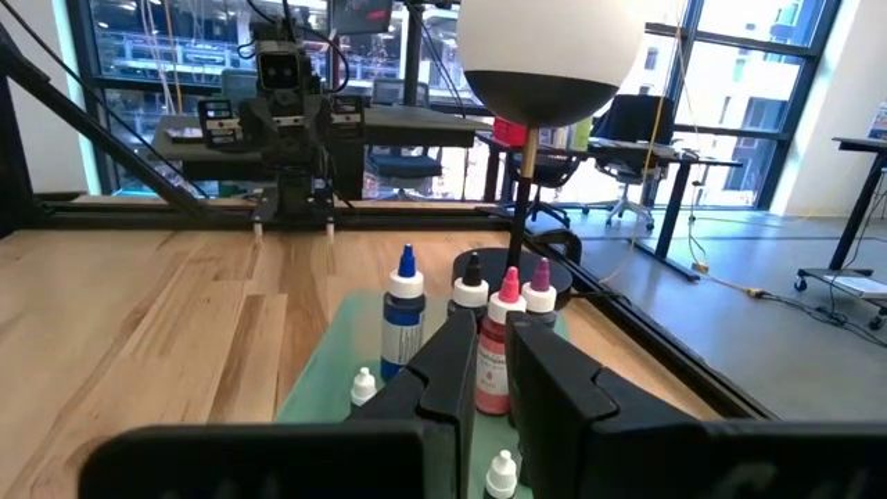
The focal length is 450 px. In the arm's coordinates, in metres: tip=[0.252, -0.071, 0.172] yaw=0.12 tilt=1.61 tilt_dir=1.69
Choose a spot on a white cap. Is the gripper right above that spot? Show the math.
White cap: at (503, 466)
Spot straight below the gripper: below the image
Gap right in the image ≈ 0.032 m
Gap up in the image ≈ 0.107 m
Image right, in the arm's axes = (cos(yaw), sin(yaw)) = (cos(0.12), sin(0.12)) = (0.993, 0.120)
Image up, in the arm's axes = (-sin(yaw), cos(yaw)) = (-0.120, 0.993)
Move = gap right × image right + gap up × image up = 0.032 × (0.993, 0.120) + 0.107 × (-0.120, 0.993) = (0.019, 0.110) m
New position = tip + move = (0.252, -0.071) + (0.019, 0.110) = (0.271, 0.039) m
Length of the move = √(0.019² + 0.110²) = 0.112 m
Lined up (within 0.02 m)? 0.112 ≥ 0.02, so no
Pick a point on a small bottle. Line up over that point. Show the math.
Small bottle: at (469, 286)
Spot straight below the gripper: below the image
Gap right in the image ≈ 0.011 m
Gap up in the image ≈ 0.227 m
Image right, in the arm's axes = (cos(yaw), sin(yaw)) = (cos(0.12), sin(0.12)) = (0.993, 0.120)
Image up, in the arm's axes = (-sin(yaw), cos(yaw)) = (-0.120, 0.993)
Move = gap right × image right + gap up × image up = 0.011 × (0.993, 0.120) + 0.227 × (-0.120, 0.993) = (-0.016, 0.227) m
New position = tip + move = (0.252, -0.071) + (-0.016, 0.227) = (0.236, 0.156) m
Length of the move = √((-0.016)² + 0.227²) = 0.228 m
Lined up already (within 0.02 m)? 0.228 ≥ 0.02, so no
